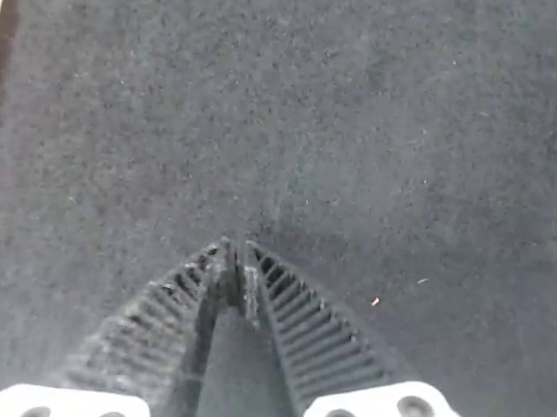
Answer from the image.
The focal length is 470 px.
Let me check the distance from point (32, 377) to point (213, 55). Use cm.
Close to 10.7 cm.
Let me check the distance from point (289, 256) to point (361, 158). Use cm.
Close to 3.7 cm.
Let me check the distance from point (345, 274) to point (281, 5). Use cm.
Close to 8.5 cm.
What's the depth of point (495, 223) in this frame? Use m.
Point (495, 223) sits about 0.147 m away.
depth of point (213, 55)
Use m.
0.141 m or so.
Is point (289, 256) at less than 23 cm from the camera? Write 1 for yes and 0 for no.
1
